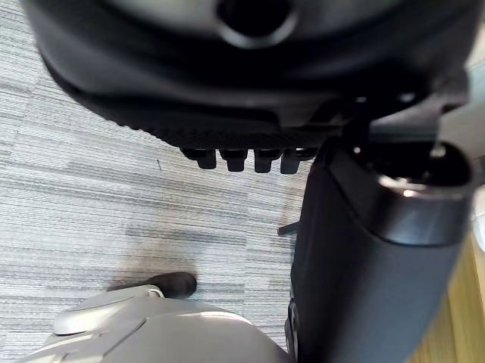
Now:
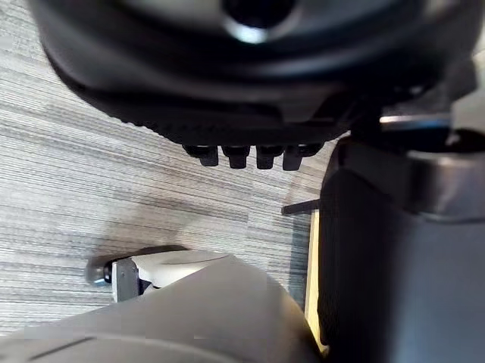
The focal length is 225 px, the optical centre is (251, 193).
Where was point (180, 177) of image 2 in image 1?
[182, 210]
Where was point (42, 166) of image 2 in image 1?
[66, 213]
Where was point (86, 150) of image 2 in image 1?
[102, 196]
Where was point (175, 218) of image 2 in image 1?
[179, 248]
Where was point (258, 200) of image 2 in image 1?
[254, 224]
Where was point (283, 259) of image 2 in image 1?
[283, 277]
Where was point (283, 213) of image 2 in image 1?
[279, 234]
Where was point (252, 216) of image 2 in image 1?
[250, 239]
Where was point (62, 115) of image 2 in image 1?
[81, 169]
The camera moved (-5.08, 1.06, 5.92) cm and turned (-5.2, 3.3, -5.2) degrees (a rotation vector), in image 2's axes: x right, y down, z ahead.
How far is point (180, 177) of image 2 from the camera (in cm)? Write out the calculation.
In image 1: (182, 210)
Lens distortion: small
Without the rotation = (182, 210) rotated by (5.2, -3.3, 5.2) degrees = (167, 183)
Disparity in x = 167 - 180 = -13 px
Pixels from centre = 167 - 251 = -84 px
Depth = (focal length * move right - pixels from centre * move ahead) / disparity = (225 * (-5.08) - (-84) * 5.92) / (-13) = (-1143 - (-497.28)) / (-13) = -645.72 / (-13) = 49.7 cm
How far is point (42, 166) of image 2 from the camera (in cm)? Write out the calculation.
In image 1: (66, 213)
Lens distortion: small
Without the rotation = (66, 213) rotated by (5.2, -3.3, 5.2) degrees = (43, 175)
Disparity in y = 175 - 166 = 9 px, too small to triangulate
Depth by eye: about 39.6 cm
